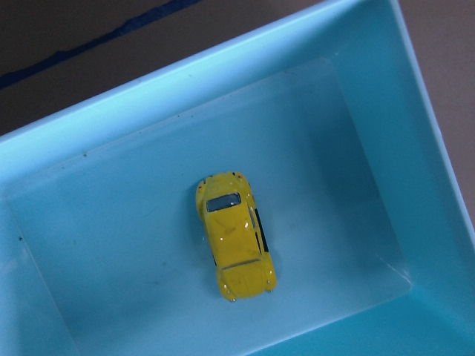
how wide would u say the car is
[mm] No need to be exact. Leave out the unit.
46
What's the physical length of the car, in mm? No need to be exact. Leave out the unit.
102
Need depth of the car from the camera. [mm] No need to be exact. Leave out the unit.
260
